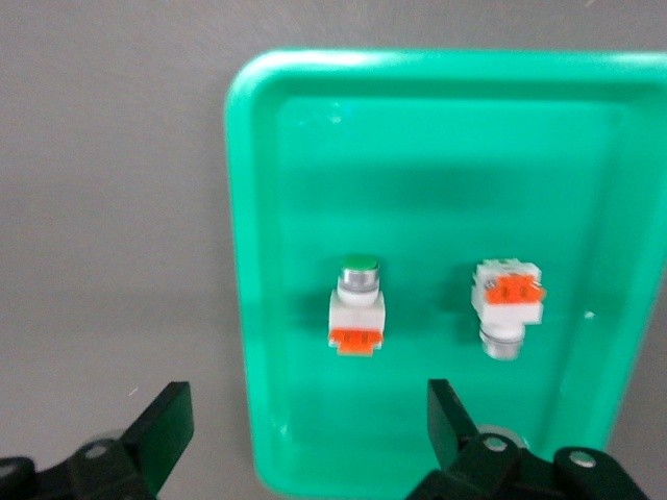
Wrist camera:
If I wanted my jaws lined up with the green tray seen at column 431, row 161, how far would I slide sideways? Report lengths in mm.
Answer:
70 mm right
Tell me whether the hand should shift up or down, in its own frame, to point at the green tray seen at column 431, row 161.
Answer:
up
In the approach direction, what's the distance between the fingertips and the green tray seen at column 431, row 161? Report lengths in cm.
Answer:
10.0 cm
